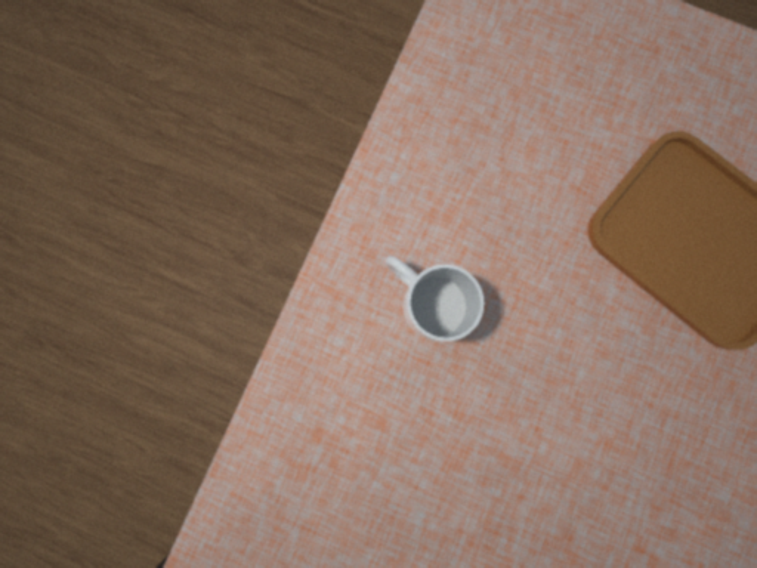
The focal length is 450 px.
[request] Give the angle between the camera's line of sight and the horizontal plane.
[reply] about 84 deg
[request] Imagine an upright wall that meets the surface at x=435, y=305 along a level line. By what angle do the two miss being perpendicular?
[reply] about 0 deg
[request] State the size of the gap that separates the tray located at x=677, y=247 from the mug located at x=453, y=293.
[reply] about 153 mm
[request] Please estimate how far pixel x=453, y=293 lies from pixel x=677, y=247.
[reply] about 256 mm
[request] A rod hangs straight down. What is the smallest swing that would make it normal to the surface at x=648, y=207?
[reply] about 0 deg
